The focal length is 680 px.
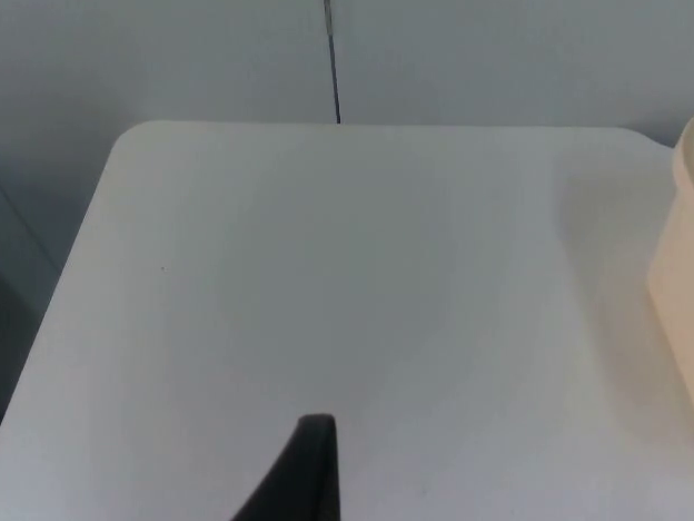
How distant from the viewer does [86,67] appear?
63.7 cm

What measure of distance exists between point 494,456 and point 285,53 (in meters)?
0.38

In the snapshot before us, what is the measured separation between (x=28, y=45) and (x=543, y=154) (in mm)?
475

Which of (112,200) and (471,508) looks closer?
(471,508)

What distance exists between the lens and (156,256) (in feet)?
1.88

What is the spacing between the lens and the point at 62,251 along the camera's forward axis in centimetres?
87.6

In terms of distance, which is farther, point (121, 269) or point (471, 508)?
point (121, 269)

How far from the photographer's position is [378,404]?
47.7 centimetres

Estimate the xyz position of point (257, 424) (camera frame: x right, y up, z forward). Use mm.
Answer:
(-62, -114, 472)

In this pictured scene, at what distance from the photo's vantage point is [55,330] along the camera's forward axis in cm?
53.0

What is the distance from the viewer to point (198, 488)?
0.45 m

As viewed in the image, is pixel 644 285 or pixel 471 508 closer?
pixel 471 508

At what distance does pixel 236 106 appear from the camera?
0.66 metres

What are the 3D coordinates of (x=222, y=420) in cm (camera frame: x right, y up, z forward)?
(-8.6, -11.1, 47.5)

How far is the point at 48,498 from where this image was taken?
0.44 meters

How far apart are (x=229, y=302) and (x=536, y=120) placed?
334 millimetres

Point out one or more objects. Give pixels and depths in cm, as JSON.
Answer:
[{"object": "box", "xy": [681, 271], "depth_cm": 45.5}, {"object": "table", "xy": [139, 140], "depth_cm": 66.8}]

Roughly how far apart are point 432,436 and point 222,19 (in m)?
0.38
